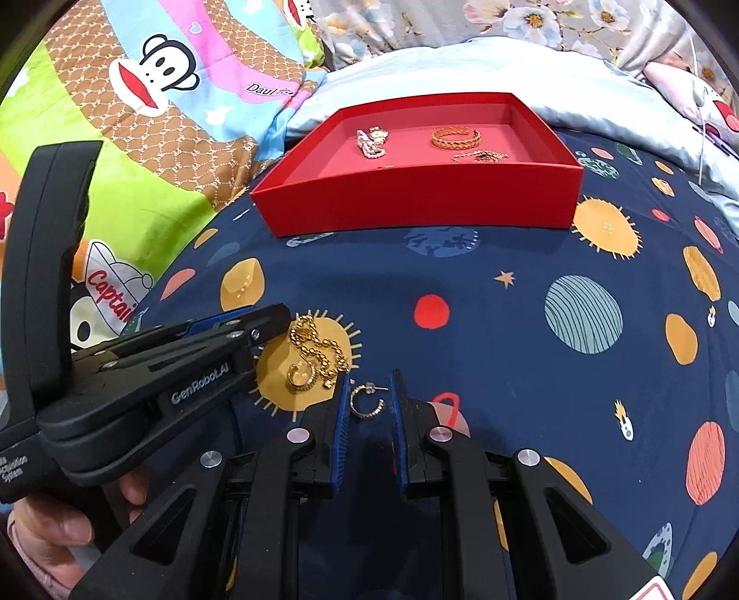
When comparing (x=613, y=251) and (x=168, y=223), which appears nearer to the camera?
(x=613, y=251)

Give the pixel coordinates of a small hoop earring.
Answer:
[367,404]

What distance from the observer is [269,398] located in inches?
5.84

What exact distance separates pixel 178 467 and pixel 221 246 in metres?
0.214

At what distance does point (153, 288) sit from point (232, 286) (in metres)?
0.155

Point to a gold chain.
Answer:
(319, 346)

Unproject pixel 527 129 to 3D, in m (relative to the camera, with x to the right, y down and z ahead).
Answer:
(0.163, -0.190, 0.222)

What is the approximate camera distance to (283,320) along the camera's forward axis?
0.160 meters

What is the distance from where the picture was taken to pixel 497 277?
0.152m

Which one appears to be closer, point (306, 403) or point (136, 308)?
point (306, 403)

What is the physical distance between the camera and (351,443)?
0.124 m

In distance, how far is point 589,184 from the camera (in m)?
0.186

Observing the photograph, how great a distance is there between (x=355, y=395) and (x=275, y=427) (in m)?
0.047

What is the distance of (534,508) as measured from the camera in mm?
48

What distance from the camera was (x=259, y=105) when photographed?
0.406 meters

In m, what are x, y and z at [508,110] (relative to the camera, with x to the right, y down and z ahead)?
(0.176, -0.258, 0.271)

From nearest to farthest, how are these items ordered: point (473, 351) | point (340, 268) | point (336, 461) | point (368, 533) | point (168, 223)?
1. point (336, 461)
2. point (368, 533)
3. point (473, 351)
4. point (340, 268)
5. point (168, 223)

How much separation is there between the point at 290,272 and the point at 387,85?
1.481ft

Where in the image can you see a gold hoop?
(303,376)

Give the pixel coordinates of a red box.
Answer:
(416,203)

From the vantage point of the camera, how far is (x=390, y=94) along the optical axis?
0.361 meters
